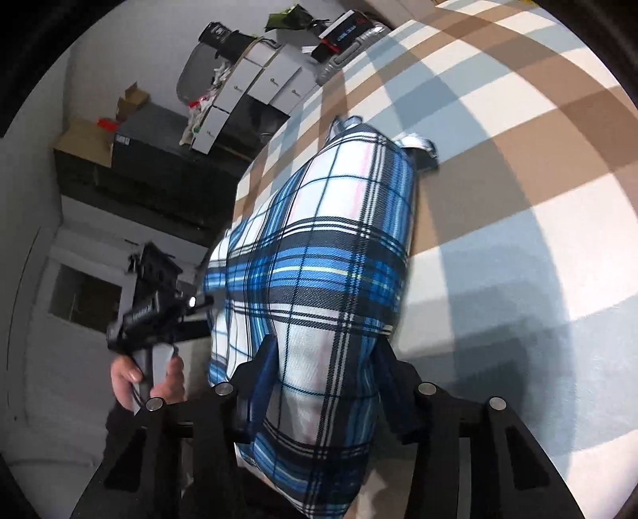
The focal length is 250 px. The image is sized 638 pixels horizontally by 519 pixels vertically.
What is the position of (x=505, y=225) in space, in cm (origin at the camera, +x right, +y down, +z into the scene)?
(9.7, -2.7, 10.5)

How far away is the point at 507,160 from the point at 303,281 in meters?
0.14

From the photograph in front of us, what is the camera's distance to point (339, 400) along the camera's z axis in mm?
101

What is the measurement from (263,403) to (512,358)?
115mm

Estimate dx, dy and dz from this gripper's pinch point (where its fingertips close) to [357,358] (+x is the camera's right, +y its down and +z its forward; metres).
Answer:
(0.013, 0.002, -0.023)

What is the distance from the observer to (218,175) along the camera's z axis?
161.6 centimetres

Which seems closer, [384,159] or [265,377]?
[265,377]

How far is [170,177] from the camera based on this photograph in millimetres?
1547

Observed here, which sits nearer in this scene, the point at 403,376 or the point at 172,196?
the point at 403,376

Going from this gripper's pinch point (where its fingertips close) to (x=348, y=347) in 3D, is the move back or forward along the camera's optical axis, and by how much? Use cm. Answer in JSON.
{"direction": "back", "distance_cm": 2.3}

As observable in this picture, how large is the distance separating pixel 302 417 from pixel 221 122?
1.66 m

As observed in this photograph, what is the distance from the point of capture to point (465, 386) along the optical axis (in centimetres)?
10.1

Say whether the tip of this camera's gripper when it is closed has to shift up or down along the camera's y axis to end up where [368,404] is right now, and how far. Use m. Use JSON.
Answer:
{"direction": "down", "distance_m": 0.027}

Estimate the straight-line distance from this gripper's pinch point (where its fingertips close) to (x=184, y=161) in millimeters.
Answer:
1872

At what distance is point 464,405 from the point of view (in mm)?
66

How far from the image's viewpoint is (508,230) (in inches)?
4.08

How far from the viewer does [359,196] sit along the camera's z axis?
0.12m

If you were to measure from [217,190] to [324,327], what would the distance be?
1.98m

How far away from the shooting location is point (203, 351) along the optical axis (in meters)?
0.38

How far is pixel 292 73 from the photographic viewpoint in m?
0.98

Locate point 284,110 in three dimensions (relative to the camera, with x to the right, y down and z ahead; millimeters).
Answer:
(-249, -977, 1215)

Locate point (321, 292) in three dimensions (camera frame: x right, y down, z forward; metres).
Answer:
(-0.002, 0.008, 0.113)

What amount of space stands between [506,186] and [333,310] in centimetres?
12.2

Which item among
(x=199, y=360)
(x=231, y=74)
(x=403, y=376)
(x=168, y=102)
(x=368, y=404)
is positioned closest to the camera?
(x=403, y=376)

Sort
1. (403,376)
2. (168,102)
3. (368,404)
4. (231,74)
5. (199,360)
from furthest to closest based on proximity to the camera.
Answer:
(168,102), (231,74), (199,360), (368,404), (403,376)

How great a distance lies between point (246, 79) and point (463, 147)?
1425mm
